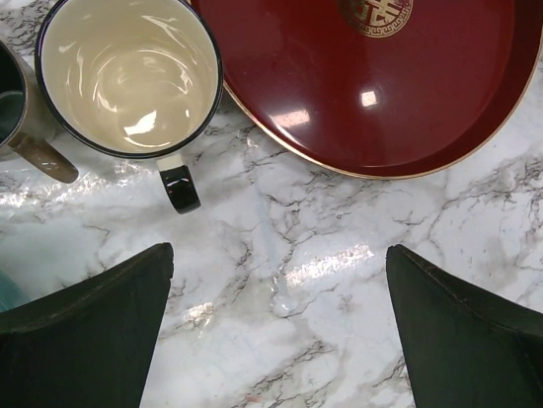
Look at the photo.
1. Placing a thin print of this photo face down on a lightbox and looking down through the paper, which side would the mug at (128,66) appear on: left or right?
right
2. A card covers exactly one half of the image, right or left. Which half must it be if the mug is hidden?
left
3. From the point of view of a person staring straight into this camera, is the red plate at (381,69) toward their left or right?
left
